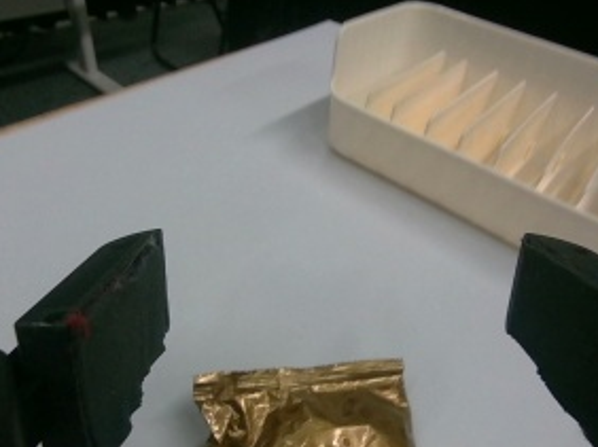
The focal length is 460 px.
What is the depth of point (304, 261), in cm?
28.0
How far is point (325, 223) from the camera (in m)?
0.31
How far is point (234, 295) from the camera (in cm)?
25.4
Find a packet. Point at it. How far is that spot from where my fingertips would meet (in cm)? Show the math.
Where the fingertips would meet: pixel (338, 270), depth: about 11.2 cm
Packet: pixel (308, 435), depth: about 17.8 cm
Ahead = object depth - fingertip depth = 17.8 - 11.2 = 6.6 cm
Right of the fingertips: about -0.5 cm
Down from the fingertips: about 6.8 cm
Total distance = sqrt(ahead^2 + right^2 + down^2) = sqrt(6.6^2 + (-0.5)^2 + 6.8^2) = 9.5 cm
